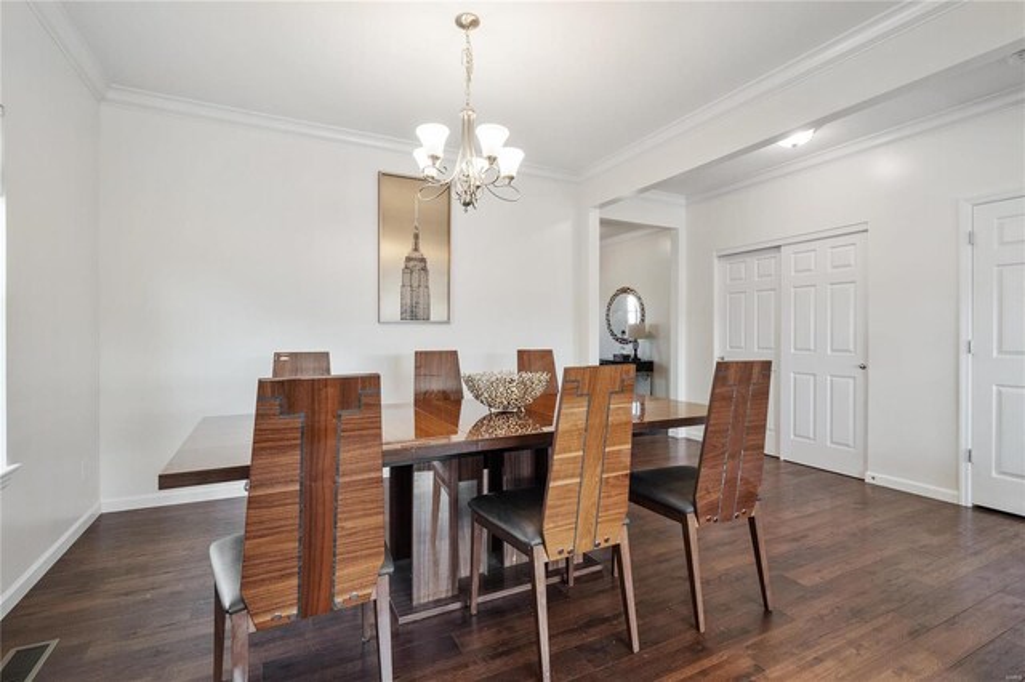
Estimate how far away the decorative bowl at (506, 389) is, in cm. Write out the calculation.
Endpoints: (462, 382), (549, 385)
Real size ≈ 37.3 cm
Size in the image = √((549 - 462)² + (385 - 382)²) = 87 px
Focal length ≈ 490 px
Depth = focal length × real size / size in the image = 490 × 37.3 / 87 = 210.1 cm
